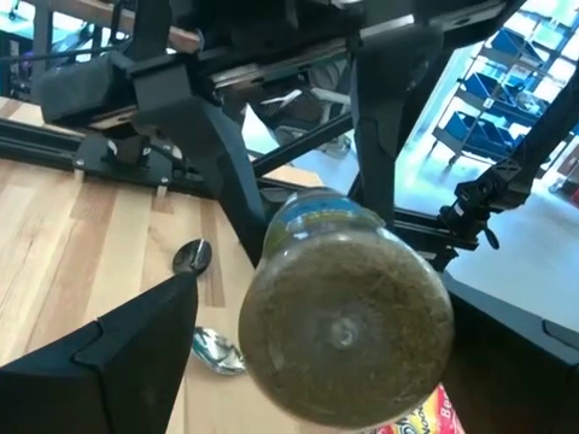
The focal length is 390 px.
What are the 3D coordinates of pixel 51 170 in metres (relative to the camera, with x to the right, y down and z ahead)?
(-0.311, -0.061, 0.497)

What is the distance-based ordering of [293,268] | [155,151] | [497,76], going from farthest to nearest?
[497,76] → [155,151] → [293,268]

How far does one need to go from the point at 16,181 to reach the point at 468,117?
432.6cm

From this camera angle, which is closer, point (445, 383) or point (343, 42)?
point (445, 383)

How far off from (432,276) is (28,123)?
65.4 centimetres

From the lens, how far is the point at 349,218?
0.092 metres

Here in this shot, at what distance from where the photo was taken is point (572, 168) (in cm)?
447.5

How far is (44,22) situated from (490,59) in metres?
3.902

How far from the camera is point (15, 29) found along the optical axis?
202.8cm

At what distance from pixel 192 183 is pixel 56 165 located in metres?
0.178

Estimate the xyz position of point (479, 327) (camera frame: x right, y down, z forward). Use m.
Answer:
(0.038, 0.022, 0.080)

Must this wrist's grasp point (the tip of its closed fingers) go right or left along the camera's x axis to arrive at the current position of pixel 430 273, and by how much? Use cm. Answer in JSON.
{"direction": "right", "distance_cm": 2.2}

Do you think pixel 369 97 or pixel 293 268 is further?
pixel 369 97

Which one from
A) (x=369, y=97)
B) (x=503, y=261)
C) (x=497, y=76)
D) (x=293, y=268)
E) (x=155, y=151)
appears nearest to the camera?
(x=293, y=268)

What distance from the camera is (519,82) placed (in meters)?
3.922

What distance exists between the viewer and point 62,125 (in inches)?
5.77

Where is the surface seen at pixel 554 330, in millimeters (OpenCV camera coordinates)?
(48, 21, 72)

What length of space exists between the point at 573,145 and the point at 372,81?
533.5cm

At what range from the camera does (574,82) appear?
1.881 feet

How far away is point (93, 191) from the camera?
0.492 m

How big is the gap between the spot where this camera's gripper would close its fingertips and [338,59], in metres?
0.093

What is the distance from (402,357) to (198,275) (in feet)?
1.215

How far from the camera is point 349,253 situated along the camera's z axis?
7.8 centimetres

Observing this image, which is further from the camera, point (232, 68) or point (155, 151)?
point (155, 151)

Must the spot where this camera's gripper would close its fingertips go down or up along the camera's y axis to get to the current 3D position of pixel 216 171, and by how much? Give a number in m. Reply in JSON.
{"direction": "up", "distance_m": 0.038}

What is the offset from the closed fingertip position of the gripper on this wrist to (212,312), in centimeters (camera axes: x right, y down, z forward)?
(-8.5, 7.8, 28.5)

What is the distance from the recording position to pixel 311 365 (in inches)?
3.16
